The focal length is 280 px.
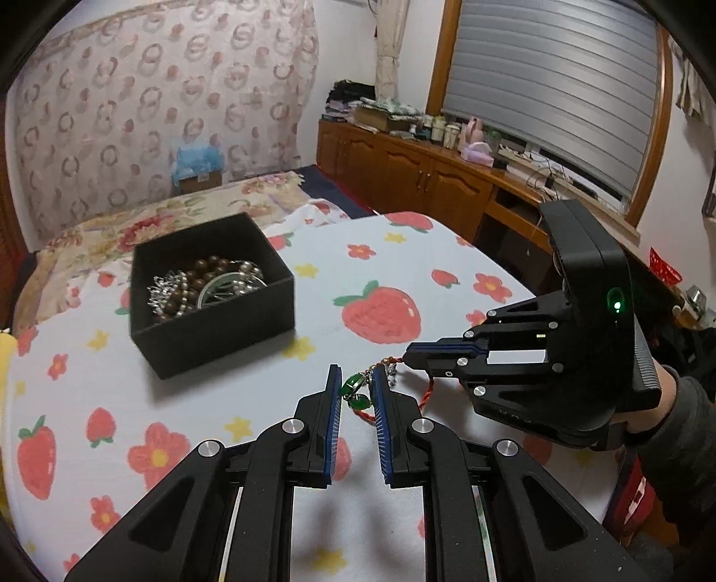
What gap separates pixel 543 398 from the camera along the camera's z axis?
11.6 centimetres

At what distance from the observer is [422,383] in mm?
212

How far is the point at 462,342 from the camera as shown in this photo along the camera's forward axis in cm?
18.5

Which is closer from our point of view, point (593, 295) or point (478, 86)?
point (593, 295)

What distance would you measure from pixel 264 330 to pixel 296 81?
212.3cm

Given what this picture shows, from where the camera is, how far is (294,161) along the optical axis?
1938mm

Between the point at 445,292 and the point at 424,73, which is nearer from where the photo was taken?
the point at 445,292

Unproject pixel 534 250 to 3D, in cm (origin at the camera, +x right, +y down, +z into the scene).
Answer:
(100.5, -31.1, 131.7)

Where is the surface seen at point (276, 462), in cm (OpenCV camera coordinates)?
(-2.1, 4.1, 6.1)

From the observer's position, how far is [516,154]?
1237 mm

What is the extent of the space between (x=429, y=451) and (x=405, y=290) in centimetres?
23.3

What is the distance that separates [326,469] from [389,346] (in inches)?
6.91

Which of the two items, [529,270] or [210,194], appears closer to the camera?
[210,194]

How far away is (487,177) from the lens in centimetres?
108.0

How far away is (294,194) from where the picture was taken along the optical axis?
114.2cm

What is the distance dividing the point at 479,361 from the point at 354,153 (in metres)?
1.906

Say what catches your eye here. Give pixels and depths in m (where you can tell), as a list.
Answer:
- green-stone pendant (356, 393)
- black box (211, 291): 0.226 m

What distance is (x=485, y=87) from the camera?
1.207 meters
